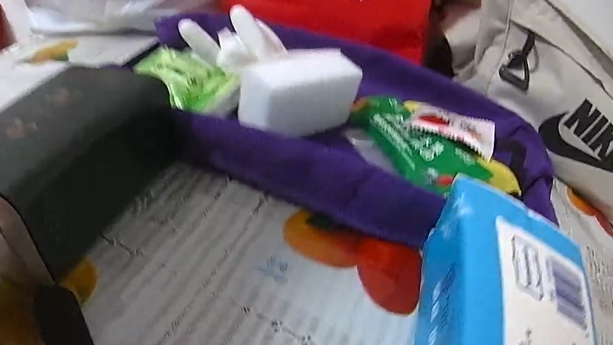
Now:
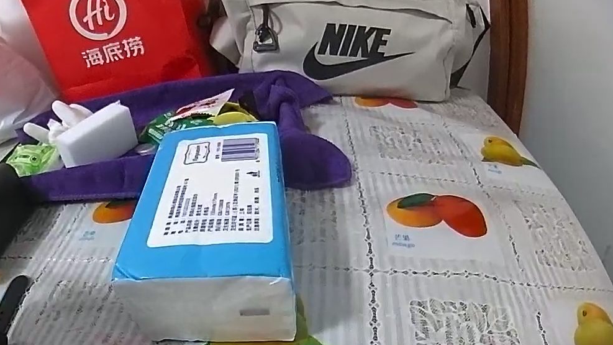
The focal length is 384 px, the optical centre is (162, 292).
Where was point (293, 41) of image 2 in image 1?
[544, 92]
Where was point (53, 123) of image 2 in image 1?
[226, 39]
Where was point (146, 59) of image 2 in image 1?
[362, 8]
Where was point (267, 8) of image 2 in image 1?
[532, 37]
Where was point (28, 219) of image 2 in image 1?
[159, 177]
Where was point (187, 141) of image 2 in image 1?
[506, 225]
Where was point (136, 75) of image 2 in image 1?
[340, 19]
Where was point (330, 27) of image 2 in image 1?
[586, 104]
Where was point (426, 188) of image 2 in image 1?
out of view
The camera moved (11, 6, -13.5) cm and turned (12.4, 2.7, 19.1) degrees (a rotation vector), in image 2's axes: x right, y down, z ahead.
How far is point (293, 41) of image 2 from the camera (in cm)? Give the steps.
Same point in image 1: (544, 92)
Lens distortion: too large to triangulate
Depth ≈ 36.6 cm
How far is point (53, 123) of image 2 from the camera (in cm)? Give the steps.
Same point in image 1: (226, 39)
Lens distortion: too large to triangulate
Depth ≈ 40.3 cm
